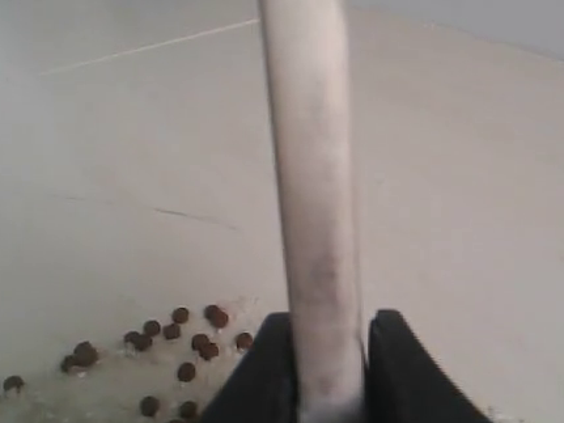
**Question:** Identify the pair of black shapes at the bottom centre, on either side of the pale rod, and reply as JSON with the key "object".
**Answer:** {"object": "gripper fingers"}

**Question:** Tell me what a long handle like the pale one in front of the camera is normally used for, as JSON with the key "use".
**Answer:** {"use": "holding and moving a tool"}

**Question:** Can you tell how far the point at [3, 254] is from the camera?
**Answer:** ~15.0 inches

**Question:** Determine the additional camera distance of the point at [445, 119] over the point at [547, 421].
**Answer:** ~8.6 inches

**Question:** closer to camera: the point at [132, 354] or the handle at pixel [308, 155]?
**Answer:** the handle at pixel [308, 155]

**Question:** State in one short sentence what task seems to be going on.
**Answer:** A robot or hand-held gripper seems to be using a long pale tool to sweep or scoop small brown balls.

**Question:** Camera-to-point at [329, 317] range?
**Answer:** ~3.6 inches

